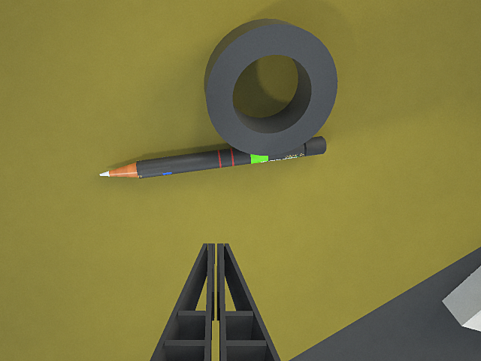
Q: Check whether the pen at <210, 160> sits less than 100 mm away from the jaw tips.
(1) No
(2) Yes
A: (2)
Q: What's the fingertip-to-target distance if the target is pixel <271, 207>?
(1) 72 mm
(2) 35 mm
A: (1)
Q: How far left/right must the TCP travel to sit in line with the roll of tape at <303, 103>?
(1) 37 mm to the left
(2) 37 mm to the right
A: (2)
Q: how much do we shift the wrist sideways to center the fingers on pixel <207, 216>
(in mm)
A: 5 mm to the left
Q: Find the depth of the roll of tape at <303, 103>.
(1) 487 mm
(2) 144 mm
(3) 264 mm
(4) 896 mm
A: (2)
